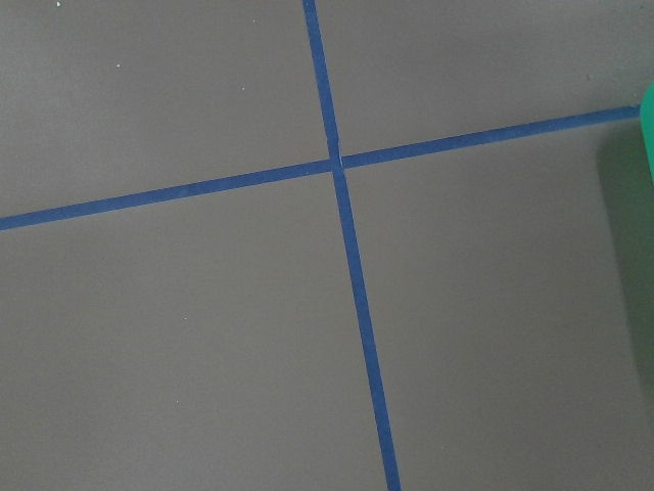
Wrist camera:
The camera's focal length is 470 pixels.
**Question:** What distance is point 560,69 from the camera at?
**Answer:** About 37.3 cm from the camera.

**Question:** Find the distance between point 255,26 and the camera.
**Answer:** 38.5 cm, roughly.

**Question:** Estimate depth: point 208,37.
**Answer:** Somewhere near 38.6 cm.

